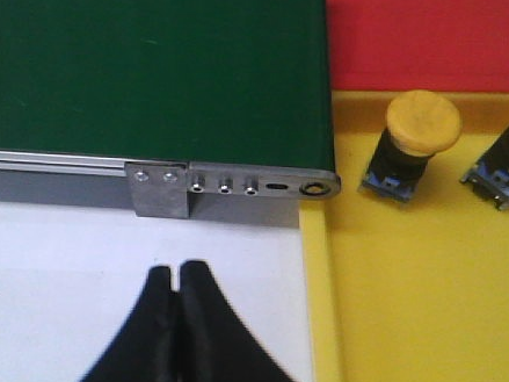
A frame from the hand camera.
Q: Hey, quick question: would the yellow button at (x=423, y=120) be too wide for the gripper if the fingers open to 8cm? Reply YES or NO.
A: NO
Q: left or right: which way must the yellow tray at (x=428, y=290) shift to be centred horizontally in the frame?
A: left
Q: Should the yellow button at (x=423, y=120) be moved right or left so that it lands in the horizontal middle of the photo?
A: left
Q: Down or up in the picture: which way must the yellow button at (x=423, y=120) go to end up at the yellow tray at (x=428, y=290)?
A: down
